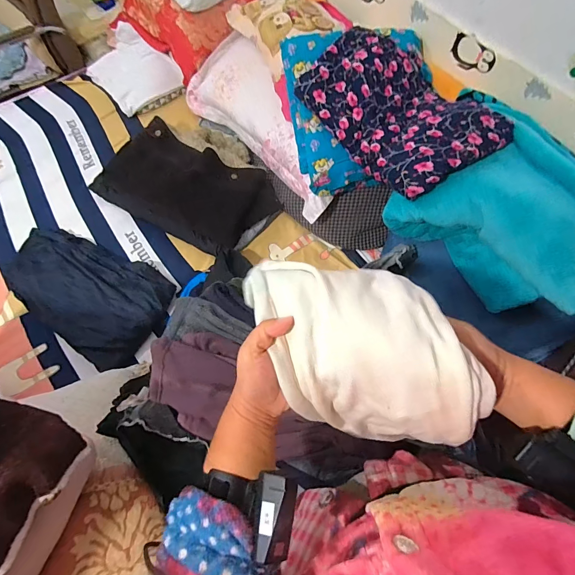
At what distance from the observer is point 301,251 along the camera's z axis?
113.3 centimetres

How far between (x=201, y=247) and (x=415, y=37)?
0.935m

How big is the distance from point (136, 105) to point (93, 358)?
1033 millimetres

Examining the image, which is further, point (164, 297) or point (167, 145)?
point (167, 145)

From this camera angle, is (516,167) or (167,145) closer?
(516,167)

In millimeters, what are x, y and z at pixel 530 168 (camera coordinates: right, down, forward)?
(544, -266, 789)

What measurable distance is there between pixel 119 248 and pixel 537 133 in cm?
120.6

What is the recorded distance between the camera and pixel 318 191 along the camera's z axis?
996 millimetres

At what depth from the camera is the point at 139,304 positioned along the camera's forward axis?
0.997 m

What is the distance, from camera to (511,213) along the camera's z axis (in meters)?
0.765

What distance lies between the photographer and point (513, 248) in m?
0.790

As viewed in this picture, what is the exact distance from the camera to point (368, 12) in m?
1.201

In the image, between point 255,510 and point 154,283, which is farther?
point 154,283

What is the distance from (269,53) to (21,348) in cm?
122.5

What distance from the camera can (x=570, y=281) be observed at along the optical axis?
2.462 ft

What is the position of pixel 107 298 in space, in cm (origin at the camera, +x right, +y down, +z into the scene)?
(-51.5, 3.2, 99.4)

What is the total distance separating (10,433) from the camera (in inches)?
18.93

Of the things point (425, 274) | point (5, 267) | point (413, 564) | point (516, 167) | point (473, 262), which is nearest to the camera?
point (413, 564)

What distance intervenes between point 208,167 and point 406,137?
58.7cm

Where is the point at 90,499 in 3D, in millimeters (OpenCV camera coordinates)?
(-376, 404, 665)

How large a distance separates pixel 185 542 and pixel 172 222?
0.975 metres

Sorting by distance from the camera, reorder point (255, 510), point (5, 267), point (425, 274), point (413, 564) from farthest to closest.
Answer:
point (5, 267), point (425, 274), point (255, 510), point (413, 564)

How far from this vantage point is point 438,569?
237 mm
